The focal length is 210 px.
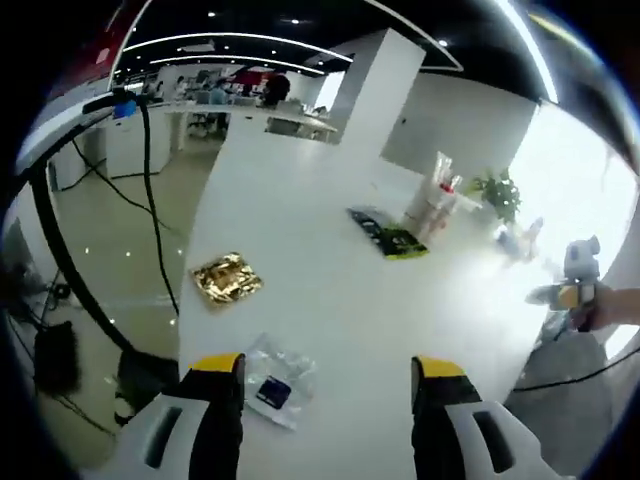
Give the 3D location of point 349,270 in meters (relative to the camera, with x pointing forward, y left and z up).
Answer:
(0.275, -0.025, -0.012)

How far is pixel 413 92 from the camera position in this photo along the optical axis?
8.216ft

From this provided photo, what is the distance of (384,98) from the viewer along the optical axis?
2073 millimetres

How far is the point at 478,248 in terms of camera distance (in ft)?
1.856

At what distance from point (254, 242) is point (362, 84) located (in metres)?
2.759

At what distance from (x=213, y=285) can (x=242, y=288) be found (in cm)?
3.1

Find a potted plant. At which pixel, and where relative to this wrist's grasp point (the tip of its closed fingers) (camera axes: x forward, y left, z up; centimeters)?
(500, 192), offset (74.4, -97.6, 44.3)

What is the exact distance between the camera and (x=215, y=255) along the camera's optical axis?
0.220m

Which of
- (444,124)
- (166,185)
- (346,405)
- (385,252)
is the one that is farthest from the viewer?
(444,124)

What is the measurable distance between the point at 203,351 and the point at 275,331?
68 mm

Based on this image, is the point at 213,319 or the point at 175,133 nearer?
the point at 213,319

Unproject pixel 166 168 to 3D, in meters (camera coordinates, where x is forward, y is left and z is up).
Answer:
(1.874, 2.052, 1.165)

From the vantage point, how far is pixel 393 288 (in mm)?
276

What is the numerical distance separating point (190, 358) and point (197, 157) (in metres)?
3.186

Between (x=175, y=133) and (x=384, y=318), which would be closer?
(x=384, y=318)

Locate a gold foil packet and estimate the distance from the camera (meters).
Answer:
(228,278), 0.203 meters

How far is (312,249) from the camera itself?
0.283 m

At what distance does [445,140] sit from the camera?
2294mm

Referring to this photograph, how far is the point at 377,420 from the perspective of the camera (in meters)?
0.140

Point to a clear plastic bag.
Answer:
(275, 385)
